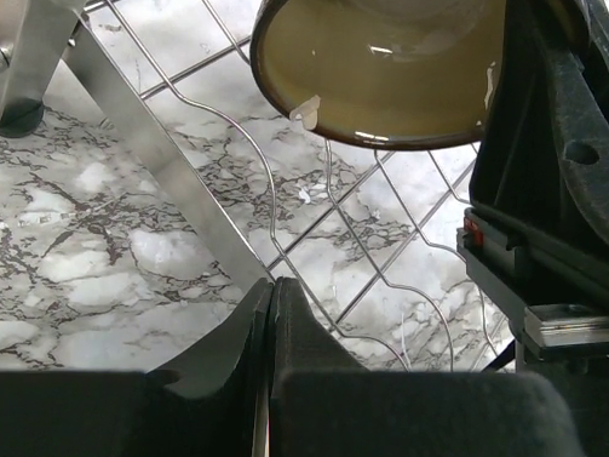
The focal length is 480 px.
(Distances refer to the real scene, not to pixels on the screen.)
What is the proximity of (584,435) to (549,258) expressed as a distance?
0.178 feet

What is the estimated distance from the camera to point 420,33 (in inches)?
7.51

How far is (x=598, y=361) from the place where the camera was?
130 mm

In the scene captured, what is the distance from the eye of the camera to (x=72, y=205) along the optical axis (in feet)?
0.65

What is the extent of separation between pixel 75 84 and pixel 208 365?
175 millimetres

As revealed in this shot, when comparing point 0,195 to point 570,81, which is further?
point 0,195

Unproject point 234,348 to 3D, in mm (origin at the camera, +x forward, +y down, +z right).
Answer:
(89, 22, -13)

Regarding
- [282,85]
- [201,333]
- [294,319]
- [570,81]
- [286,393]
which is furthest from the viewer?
[201,333]

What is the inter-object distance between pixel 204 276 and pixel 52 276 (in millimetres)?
66

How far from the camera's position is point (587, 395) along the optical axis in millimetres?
134

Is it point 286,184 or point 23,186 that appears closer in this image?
point 23,186

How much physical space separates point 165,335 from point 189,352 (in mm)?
136

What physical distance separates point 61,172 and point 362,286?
0.17 meters

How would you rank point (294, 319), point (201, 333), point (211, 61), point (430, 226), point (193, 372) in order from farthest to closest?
point (430, 226)
point (211, 61)
point (201, 333)
point (294, 319)
point (193, 372)

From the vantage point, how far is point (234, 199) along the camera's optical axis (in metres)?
0.24

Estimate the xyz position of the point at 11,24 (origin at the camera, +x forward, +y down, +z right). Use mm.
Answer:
(121, -53, -76)

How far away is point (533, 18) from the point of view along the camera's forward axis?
0.502 ft

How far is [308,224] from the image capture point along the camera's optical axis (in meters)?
0.27

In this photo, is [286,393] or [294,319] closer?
[286,393]

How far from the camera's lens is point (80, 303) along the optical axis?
19.6 centimetres

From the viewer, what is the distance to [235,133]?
0.25 metres

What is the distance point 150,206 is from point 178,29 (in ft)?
0.30

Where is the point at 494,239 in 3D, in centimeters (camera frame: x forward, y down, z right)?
(15.6, 0.4, 6.2)
